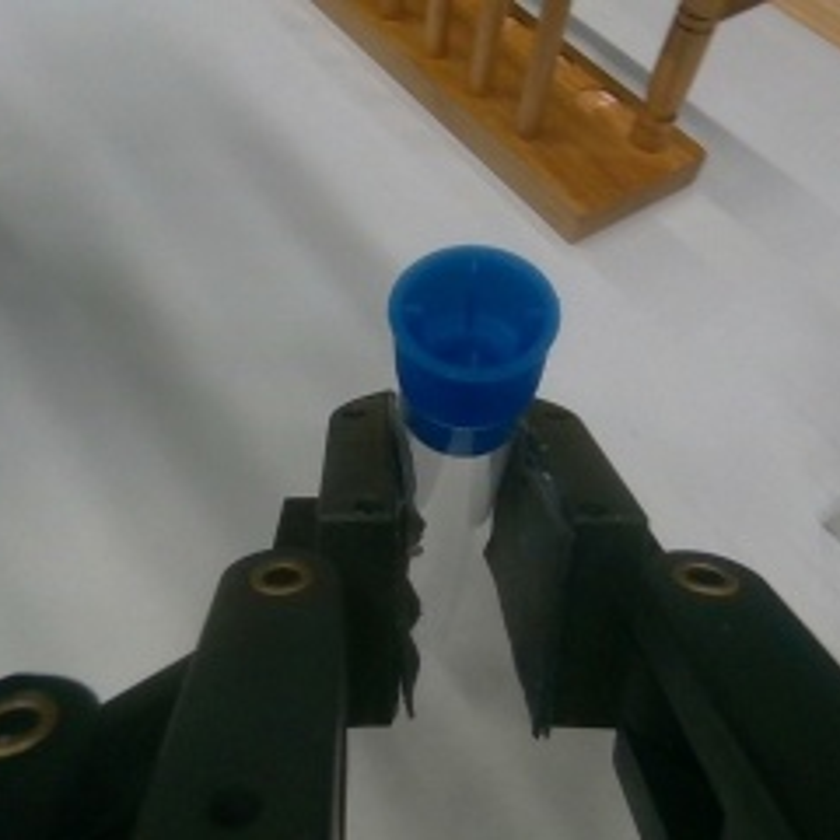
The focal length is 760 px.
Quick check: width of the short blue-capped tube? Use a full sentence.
For the short blue-capped tube, the width is 1.3 cm.
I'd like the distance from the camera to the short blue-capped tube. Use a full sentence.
The photo places the short blue-capped tube at a depth of 6.6 cm.
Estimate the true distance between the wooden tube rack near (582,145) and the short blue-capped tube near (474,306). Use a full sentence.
The short blue-capped tube near (474,306) lies at a distance from the wooden tube rack near (582,145) of about 25.3 cm.
